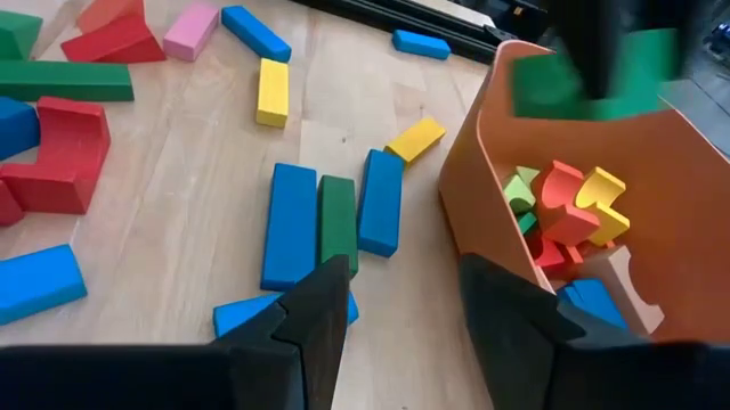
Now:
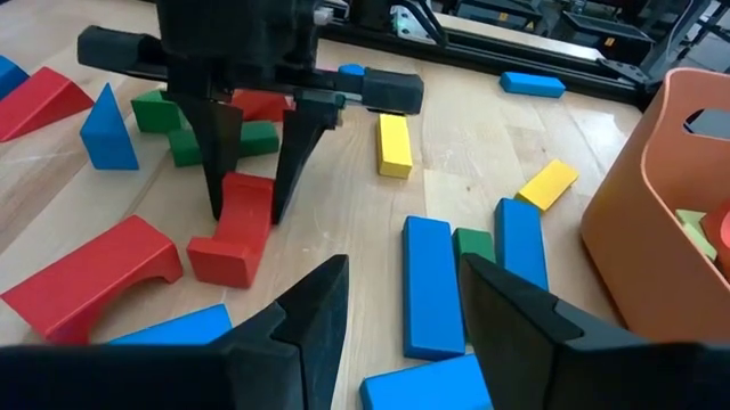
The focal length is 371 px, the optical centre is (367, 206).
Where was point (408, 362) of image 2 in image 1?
[260, 293]
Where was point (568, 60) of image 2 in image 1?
[457, 24]
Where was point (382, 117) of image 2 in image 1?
[263, 66]
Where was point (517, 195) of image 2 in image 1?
[386, 147]
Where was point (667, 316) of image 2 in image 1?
[483, 249]
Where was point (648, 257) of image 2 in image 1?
[475, 202]
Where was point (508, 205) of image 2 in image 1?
[375, 156]
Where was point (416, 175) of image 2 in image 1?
[293, 125]
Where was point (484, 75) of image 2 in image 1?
[379, 32]
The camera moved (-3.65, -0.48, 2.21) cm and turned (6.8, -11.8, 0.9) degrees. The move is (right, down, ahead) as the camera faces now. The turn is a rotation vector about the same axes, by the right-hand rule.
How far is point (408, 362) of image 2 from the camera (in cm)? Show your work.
In image 1: (260, 293)
Lens distortion: small
With the camera's turn undone = (260, 293) rotated by (-6.8, 11.8, -0.9) degrees = (339, 338)
Disparity in x = 339 − 408 = -69 px
Pixels from centre = 339 − 367 = -28 px
Depth = (focal length × move right − pixels from centre × move ahead) / disparity = (371 × (-3.65) − (-28) × 2.21) / (-69) = (-1354.15 − (-61.88)) / (-69) = -1292.27 / (-69) = 18.7 cm
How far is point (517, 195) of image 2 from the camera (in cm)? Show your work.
In image 1: (386, 147)
Lens distortion: small
With the camera's turn undone = (386, 147) rotated by (-6.8, 11.8, -0.9) degrees = (463, 190)
Disparity in x = 463 − 517 = -54 px
Pixels from centre = 463 − 367 = 96 px
Depth = (focal length × move right − pixels from centre × move ahead) / disparity = (371 × (-3.65) − 96 × 2.21) / (-54) = (-1354.15 − 212.16) / (-54) = -1566.31 / (-54) = 29.0 cm
